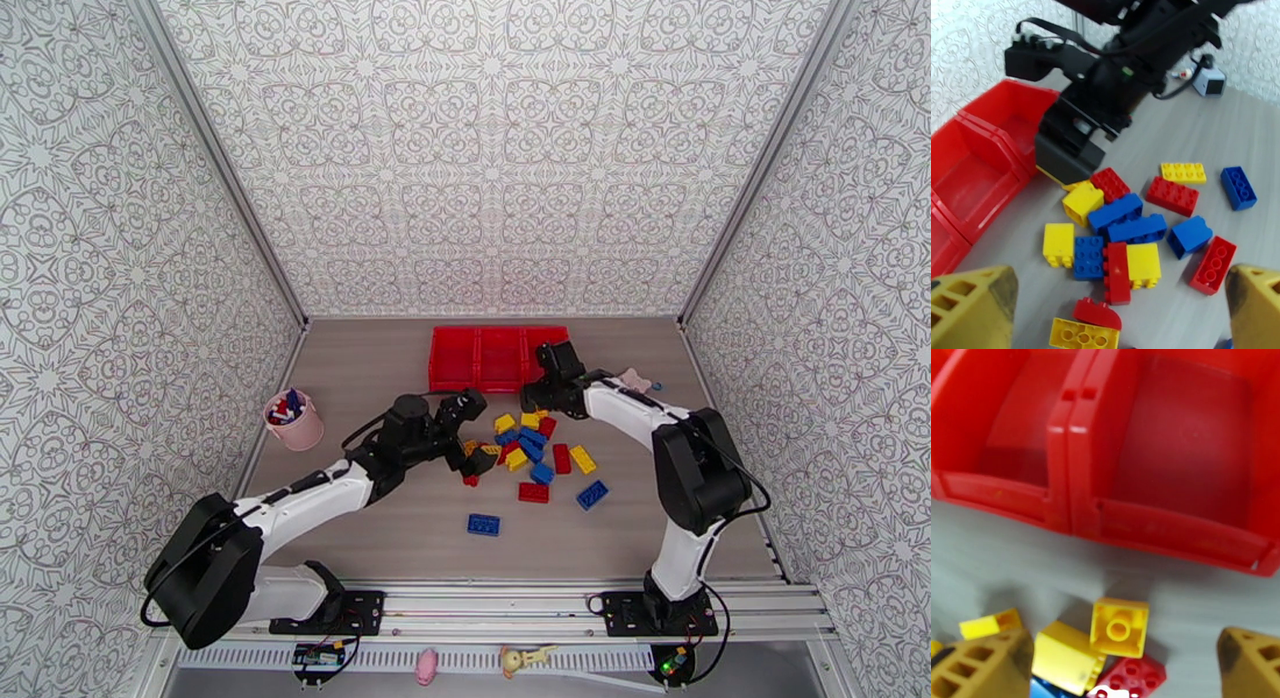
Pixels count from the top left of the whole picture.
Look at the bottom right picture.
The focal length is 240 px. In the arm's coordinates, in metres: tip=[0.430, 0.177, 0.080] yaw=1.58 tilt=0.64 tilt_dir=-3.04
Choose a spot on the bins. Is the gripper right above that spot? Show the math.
Bins: at (1182, 541)
Spot straight below the gripper: (1137, 620)
Offset right in the picture ~ 0.023 m
Offset up in the picture ~ 0.045 m
Picture right, in the arm's axes = (cos(yaw), sin(yaw)) = (cos(1.58), sin(1.58)) = (-0.009, 1.000)
Picture up, in the arm's axes = (-sin(yaw), cos(yaw)) = (-1.000, -0.009)
Move = offset right * picture right + offset up * picture up = 0.023 * (-0.009, 1.000) + 0.045 * (-1.000, -0.009) = (-0.045, 0.023) m
Goal = tip + move = (0.430, 0.177) + (-0.045, 0.023) = (0.385, 0.200) m
Length of the move = sqrt((-0.045)**2 + 0.023**2) = 0.051 m
Lined up (within 0.02 m)? 0.051 >= 0.02, so no
